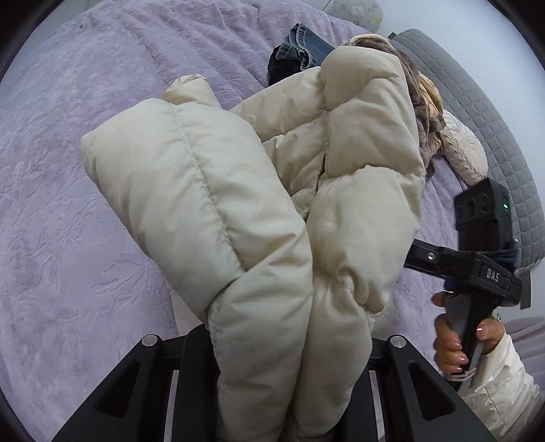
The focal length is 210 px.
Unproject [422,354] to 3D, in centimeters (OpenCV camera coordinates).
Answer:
(32.5, 26.6, 31.3)

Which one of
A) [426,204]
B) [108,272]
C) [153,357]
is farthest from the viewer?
[426,204]

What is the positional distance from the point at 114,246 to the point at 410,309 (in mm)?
482

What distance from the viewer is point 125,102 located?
0.726 ft

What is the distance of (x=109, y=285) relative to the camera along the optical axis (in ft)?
0.519

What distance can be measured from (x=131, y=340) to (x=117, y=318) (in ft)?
0.083

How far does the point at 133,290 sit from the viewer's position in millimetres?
169

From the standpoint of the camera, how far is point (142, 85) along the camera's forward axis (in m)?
0.243

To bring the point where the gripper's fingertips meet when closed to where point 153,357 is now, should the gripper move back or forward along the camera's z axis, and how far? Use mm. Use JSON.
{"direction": "back", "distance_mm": 74}

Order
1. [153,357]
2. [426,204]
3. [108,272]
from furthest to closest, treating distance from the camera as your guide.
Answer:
1. [426,204]
2. [108,272]
3. [153,357]

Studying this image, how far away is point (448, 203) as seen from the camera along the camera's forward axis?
54.3cm

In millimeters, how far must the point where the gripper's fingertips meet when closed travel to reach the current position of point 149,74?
421

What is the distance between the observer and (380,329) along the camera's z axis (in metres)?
0.286

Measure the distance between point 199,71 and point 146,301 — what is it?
381mm

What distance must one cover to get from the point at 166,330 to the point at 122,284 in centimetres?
6.4

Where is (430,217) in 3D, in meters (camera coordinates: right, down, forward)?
(0.449, -0.042, 0.480)

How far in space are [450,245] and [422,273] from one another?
0.823 ft

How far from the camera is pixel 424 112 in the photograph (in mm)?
353

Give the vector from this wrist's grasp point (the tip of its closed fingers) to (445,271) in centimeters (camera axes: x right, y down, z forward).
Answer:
(15.2, 0.0, 0.7)

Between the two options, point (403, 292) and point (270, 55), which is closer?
point (403, 292)

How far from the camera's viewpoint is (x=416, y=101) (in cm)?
35.0

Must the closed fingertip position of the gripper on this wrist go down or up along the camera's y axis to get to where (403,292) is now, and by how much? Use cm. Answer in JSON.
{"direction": "down", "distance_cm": 7.9}

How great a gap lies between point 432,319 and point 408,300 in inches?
5.64

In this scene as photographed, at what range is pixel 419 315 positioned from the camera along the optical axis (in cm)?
33.9

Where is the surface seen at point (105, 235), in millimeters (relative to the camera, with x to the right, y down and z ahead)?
(-180, 3, 172)

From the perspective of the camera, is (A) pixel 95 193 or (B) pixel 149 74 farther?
(B) pixel 149 74
